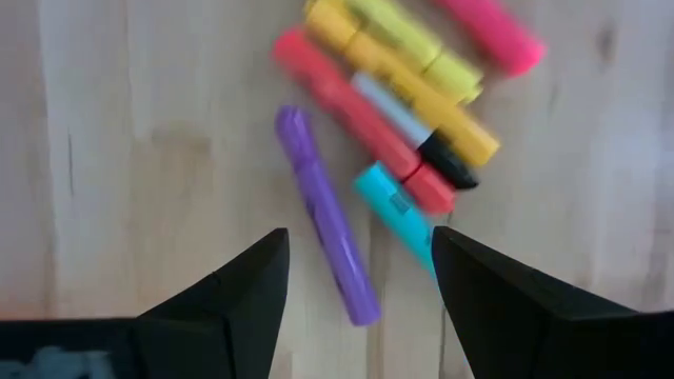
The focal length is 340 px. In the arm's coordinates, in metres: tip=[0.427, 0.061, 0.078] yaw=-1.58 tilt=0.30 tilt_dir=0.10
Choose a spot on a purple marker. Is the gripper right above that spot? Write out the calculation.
Purple marker: pixel (328, 211)
Spot straight below the gripper: (359, 212)
Gap right in the image ≈ -0.017 m
Gap up in the image ≈ 0.002 m
Image right, in the arm's axes = (cos(yaw), sin(yaw)) = (cos(-1.58), sin(-1.58)) = (-0.009, -1.000)
Image up, in the arm's axes = (-sin(yaw), cos(yaw)) = (1.000, -0.009)
Move = gap right × image right + gap up × image up = -0.017 × (-0.009, -1.000) + 0.002 × (1.000, -0.009) = (0.002, 0.017) m
Target = tip + move = (0.427, 0.061) + (0.002, 0.017) = (0.429, 0.078) m
Distance to move = √(0.002² + 0.017²) = 0.017 m
Lined up (within 0.02 m)? 0.017 < 0.02, so yes
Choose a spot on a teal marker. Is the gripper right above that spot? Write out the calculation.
Teal marker: pixel (395, 215)
Spot straight below the gripper: (359, 212)
Gap right in the image ≈ 0.018 m
Gap up in the image ≈ 0.000 m
Image right, in the arm's axes = (cos(yaw), sin(yaw)) = (cos(-1.58), sin(-1.58)) = (-0.009, -1.000)
Image up, in the arm's axes = (-sin(yaw), cos(yaw)) = (1.000, -0.009)
Move = gap right × image right + gap up × image up = 0.018 × (-0.009, -1.000) + 0.000 × (1.000, -0.009) = (0.000, -0.018) m
Target = tip + move = (0.427, 0.061) + (0.000, -0.018) = (0.427, 0.043) m
Distance to move = √(0.000² + (-0.018)²) = 0.018 m
Lined up (within 0.02 m)? 0.018 < 0.02, so yes
